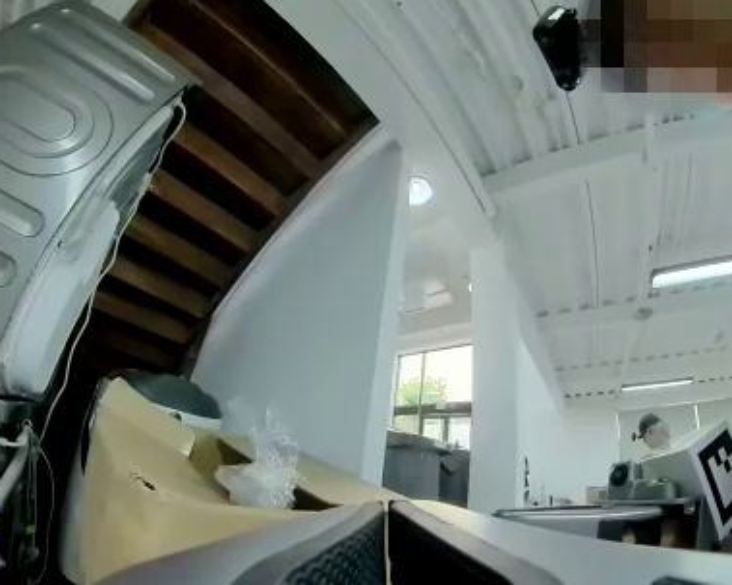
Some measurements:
(1) Tell me the distance between the camera and the point at 186,147. Measure in metres. Tell me briefly.
Solution: About 1.31 m from the camera.
(2) Give the 3D distance separating the point at 607,375 and the point at 350,238. Measure in metres. Tell me briefly.
Solution: My estimate is 4.77 m.
(3) The point at 516,242 is how far from the camera? Measure in metres. Tell me briefly.
Solution: Roughly 2.33 m from the viewpoint.
(4) I need to know which is nearer the camera, the point at 350,238 or the point at 309,356. Tell me briefly.
Solution: The point at 309,356 is the nearer one.
(5) the depth at the point at 607,375? Measure in metres. Tell me briefly.
Solution: About 3.69 m from the camera.
